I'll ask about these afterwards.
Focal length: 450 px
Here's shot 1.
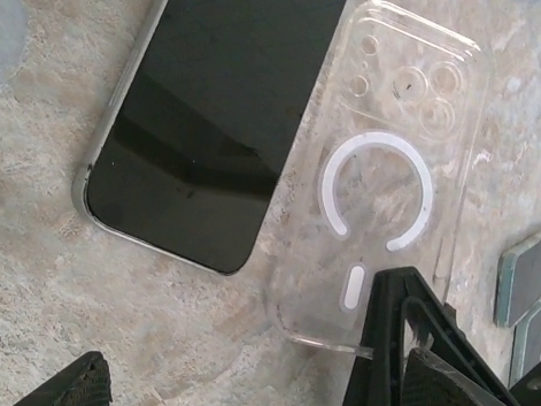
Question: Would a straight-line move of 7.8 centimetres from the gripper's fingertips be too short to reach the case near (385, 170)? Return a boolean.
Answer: True

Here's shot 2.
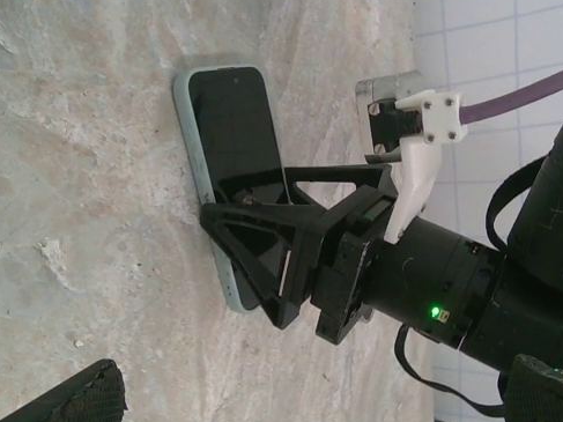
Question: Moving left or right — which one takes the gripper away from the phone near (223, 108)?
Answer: Right

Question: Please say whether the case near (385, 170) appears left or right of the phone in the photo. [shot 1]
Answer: Right

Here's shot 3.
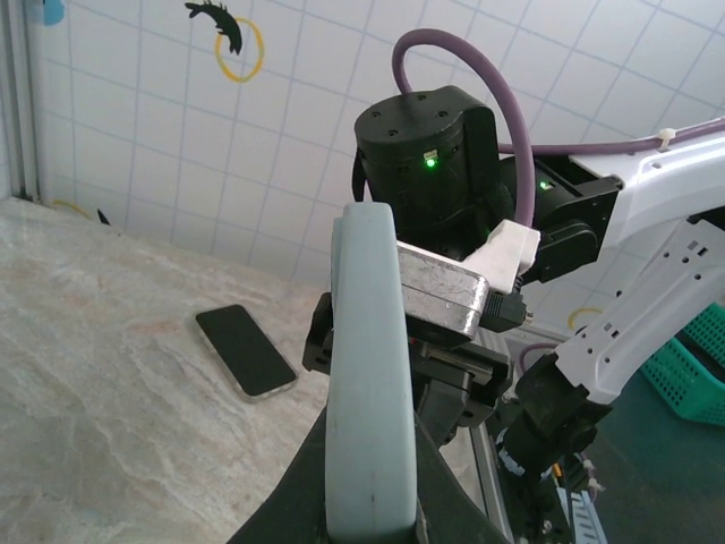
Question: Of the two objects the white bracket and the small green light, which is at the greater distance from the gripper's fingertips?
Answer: The small green light

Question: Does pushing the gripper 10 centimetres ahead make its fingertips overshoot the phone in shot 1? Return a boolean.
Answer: True

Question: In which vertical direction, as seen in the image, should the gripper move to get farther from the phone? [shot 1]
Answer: Down

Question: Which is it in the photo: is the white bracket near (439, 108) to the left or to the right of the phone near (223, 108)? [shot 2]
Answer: Right

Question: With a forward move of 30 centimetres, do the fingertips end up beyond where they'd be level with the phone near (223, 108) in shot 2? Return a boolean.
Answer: True

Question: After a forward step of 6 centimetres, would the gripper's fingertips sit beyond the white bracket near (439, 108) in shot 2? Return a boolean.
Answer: False

